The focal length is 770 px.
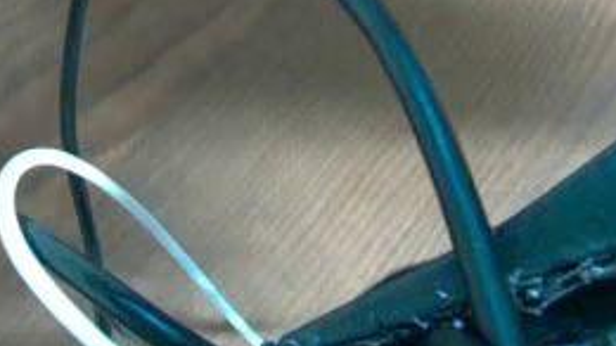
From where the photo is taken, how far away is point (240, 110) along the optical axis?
36.1cm

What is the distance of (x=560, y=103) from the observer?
0.43 meters

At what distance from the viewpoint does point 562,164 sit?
1.370 ft

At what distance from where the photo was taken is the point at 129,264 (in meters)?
0.31

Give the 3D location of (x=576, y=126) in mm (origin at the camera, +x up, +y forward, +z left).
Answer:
(24, 432, -145)

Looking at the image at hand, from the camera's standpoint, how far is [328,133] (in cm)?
37.3

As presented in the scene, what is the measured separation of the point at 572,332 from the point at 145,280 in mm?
250

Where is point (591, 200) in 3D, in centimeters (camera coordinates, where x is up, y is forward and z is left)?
(-0.3, 8.6, -3.0)

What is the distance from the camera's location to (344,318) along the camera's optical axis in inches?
3.70

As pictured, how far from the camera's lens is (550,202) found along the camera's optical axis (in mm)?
88

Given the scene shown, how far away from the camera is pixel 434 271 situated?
91 millimetres

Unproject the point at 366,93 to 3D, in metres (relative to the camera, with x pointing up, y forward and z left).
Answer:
(0.039, 0.390, -0.028)

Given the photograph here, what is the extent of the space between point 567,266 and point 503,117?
0.34 metres

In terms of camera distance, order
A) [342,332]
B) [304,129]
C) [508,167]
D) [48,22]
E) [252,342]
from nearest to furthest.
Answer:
[342,332]
[252,342]
[48,22]
[304,129]
[508,167]

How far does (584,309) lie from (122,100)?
11.12 inches

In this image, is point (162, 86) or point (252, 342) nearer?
point (252, 342)

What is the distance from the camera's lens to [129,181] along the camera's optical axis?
1.076ft

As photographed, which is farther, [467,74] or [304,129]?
[467,74]

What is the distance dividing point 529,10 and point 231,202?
21.9 centimetres

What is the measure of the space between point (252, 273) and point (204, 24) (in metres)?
0.12

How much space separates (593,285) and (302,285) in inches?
10.17

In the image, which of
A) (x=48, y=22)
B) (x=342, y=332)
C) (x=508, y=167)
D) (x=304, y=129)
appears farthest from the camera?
(x=508, y=167)

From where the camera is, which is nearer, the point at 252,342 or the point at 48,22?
the point at 252,342
